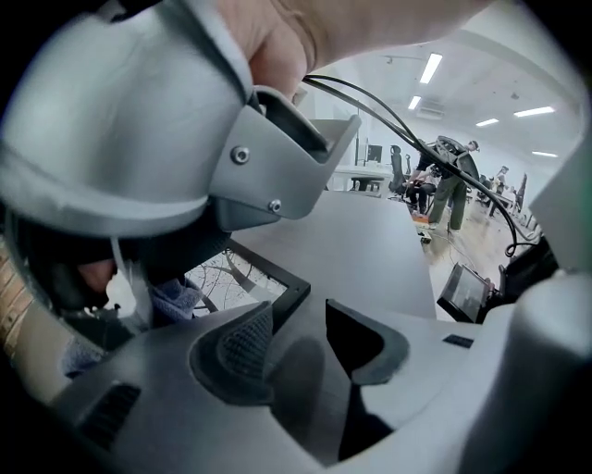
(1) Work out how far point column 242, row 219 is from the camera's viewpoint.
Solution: The depth is 2.5 inches.
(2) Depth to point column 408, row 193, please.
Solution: 86.3 inches from the camera.
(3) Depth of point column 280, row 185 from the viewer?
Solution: It's roughly 2.4 inches from the lens.
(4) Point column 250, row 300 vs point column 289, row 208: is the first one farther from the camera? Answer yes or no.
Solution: Yes
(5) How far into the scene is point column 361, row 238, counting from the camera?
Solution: The camera is 8.6 inches from point column 361, row 238.
